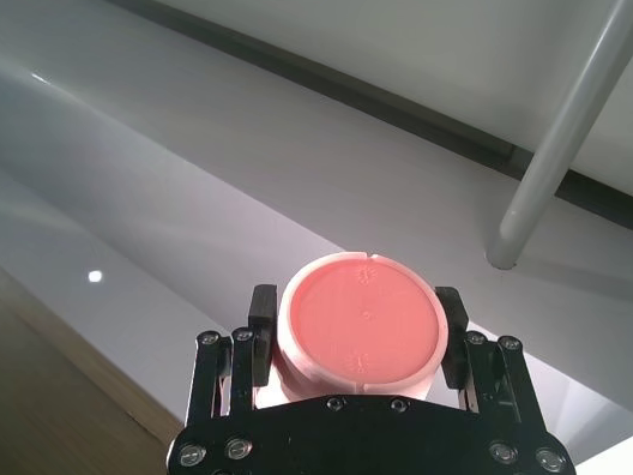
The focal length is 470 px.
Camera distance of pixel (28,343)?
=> 131.9 centimeters from the camera.
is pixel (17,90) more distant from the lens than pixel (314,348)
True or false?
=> True
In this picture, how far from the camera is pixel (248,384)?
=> The depth is 13.1 centimeters.
